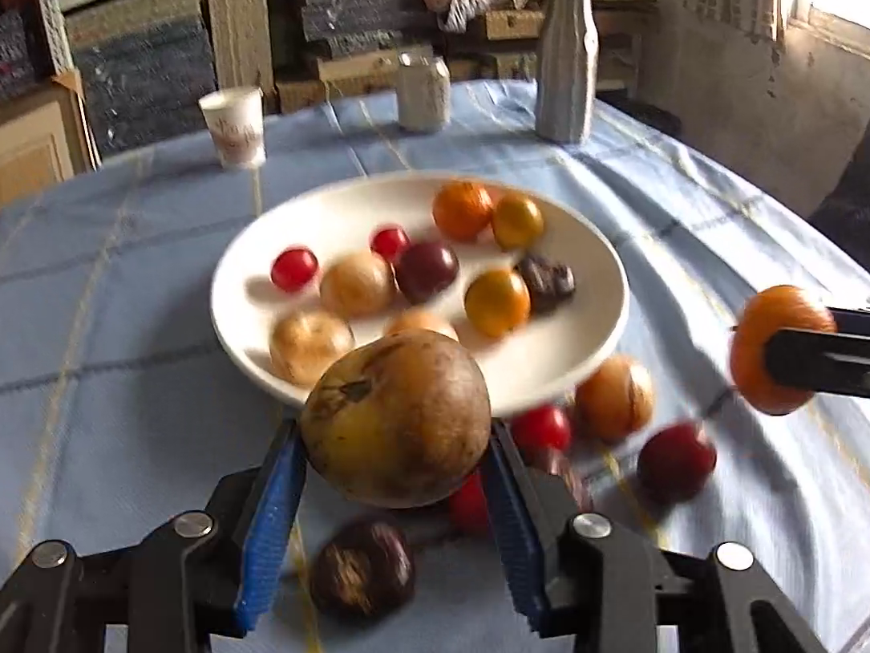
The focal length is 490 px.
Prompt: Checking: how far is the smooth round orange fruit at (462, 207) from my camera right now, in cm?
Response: 34.8 cm

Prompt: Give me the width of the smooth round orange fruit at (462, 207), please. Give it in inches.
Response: 1.7 in

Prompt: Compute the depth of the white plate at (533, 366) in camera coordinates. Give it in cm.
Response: 26.2 cm

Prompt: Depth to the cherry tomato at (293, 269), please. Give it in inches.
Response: 12.2 in

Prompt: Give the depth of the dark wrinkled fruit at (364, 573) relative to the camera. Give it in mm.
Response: 174 mm

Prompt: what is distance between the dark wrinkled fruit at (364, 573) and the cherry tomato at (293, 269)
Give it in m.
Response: 0.195 m

